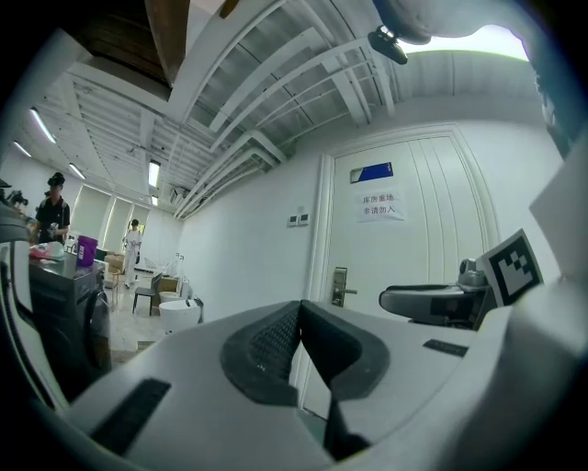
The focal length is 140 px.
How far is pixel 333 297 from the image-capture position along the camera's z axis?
2.491ft

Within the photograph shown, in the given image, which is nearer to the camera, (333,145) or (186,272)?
(333,145)

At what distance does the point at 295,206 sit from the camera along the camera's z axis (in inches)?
45.79

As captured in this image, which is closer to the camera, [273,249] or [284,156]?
[273,249]

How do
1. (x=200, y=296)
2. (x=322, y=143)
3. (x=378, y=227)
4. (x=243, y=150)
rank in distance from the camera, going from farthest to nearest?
(x=200, y=296)
(x=243, y=150)
(x=322, y=143)
(x=378, y=227)

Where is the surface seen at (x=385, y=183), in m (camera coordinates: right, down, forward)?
(0.554, -0.317, 0.752)

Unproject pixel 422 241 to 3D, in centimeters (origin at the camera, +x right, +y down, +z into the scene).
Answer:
(63.7, 3.7, 56.3)

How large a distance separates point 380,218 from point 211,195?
9.184ft

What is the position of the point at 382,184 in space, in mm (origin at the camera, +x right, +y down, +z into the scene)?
(538, -312, 761)

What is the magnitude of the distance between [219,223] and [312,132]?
6.254 ft

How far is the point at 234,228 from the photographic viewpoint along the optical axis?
1.717 m

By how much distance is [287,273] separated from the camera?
3.354ft

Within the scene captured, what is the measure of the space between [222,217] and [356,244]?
2047mm

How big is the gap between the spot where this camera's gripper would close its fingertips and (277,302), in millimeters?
1022

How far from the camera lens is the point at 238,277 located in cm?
139.3

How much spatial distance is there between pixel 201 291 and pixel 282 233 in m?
1.897

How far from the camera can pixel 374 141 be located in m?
0.840

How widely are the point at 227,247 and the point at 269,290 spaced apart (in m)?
0.976

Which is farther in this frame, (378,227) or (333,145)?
(333,145)

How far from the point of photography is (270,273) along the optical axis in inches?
44.30

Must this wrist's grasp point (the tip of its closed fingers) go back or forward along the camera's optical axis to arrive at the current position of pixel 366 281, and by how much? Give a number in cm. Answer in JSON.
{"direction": "forward", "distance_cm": 57.9}

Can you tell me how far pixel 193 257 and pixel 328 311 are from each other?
3.521 meters

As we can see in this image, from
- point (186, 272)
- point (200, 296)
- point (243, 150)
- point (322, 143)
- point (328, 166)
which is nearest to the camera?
point (328, 166)

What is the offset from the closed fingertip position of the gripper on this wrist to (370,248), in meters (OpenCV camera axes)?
(0.407, 0.029, 0.612)

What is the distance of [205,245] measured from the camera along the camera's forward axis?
91.03 inches

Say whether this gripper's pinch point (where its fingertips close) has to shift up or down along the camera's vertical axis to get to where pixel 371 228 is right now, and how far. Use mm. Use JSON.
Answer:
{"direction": "up", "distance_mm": 86}

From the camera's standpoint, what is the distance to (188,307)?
1.578m
